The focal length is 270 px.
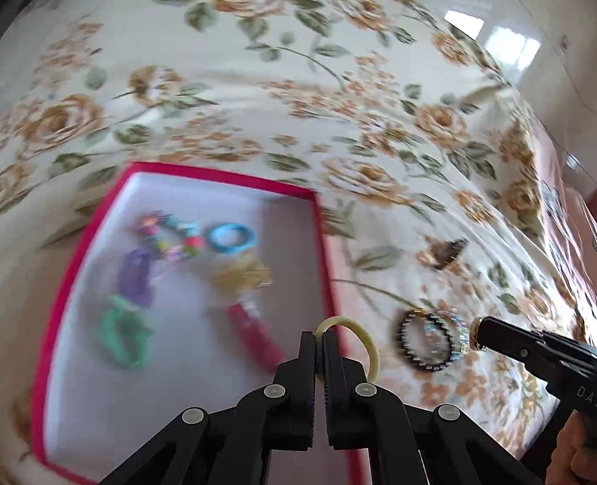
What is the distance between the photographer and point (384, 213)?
34.4 cm

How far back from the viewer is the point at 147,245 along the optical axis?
0.212m

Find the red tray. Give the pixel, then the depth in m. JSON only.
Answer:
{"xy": [323, 275], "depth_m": 0.233}

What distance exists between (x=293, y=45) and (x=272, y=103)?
13.4cm

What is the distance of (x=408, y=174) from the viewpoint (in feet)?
1.481

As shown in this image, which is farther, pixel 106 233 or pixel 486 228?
pixel 486 228

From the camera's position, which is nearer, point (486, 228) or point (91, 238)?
point (91, 238)

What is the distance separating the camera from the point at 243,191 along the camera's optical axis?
286 millimetres

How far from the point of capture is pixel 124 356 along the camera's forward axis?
0.142 meters

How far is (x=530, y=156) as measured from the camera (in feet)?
1.791

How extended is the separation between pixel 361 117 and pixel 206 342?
0.540m

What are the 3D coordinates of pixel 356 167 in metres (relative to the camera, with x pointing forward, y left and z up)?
(0.401, -0.089, 0.120)

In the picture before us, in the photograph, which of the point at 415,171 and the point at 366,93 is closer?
the point at 415,171

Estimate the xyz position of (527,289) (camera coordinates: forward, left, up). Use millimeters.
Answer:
(338, -409, -72)

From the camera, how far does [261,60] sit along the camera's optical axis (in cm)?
41.7

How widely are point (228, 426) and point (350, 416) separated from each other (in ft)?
0.123

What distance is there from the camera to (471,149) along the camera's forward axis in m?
0.605

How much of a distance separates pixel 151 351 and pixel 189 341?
0.100ft
